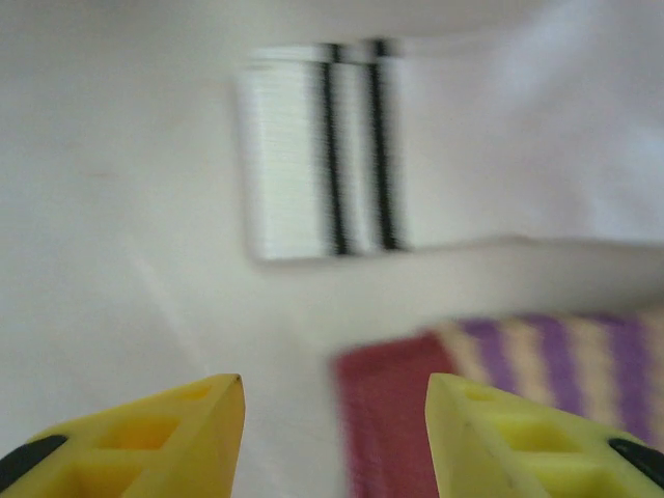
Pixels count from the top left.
(1) What is the forward (approach-axis) distance from the jaw tips to the white cuff at (311,156)? Roughly is fine. Use a full sentence.
Solution: The approach-axis offset between the TCP and the white cuff at (311,156) is 9 cm.
(2) Calculate the end-effector-frame translation, excluding approach, that aligns the gripper with the white cuff at (311,156). Roughly is fine. Use a full sentence.
Solution: The gripper is lined up with the white cuff at (311,156) once it moves 1 cm left and 3 cm up.
